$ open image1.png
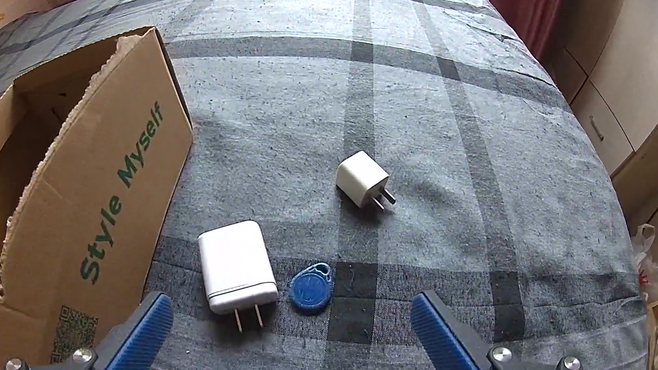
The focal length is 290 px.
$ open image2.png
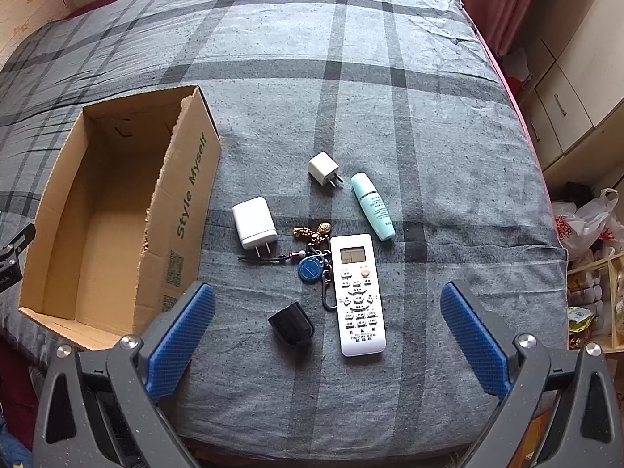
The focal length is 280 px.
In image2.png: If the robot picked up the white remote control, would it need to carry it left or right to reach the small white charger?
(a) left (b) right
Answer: a
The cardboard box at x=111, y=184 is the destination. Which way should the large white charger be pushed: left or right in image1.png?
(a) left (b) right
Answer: a
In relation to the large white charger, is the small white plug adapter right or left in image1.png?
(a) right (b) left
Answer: a
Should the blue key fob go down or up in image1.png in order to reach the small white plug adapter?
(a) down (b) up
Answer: b
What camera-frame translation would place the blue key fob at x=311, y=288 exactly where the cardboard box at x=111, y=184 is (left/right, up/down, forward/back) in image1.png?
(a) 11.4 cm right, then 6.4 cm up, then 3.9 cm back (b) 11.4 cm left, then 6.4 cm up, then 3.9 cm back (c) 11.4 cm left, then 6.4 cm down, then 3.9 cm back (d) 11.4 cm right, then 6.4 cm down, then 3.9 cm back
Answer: b
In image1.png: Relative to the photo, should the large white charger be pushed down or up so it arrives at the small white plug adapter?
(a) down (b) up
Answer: b
